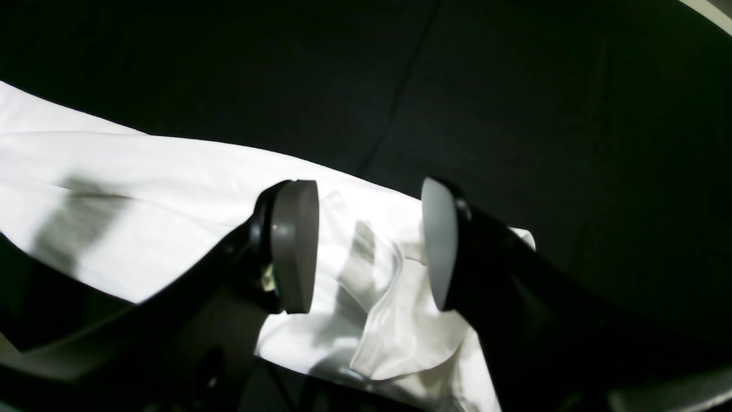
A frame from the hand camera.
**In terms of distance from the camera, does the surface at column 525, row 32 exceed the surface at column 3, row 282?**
Yep

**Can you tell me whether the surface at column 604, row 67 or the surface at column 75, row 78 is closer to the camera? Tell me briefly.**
The surface at column 75, row 78, it seems.

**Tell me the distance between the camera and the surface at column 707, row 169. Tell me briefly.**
Around 35.5 centimeters.

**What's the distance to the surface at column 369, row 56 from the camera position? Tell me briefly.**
36.5 centimeters, roughly.

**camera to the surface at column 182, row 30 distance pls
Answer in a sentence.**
It's about 35.4 centimeters away.

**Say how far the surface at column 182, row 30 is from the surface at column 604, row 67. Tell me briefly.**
Close to 51.2 centimeters.

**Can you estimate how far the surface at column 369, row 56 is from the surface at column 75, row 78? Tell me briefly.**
Close to 31.4 centimeters.

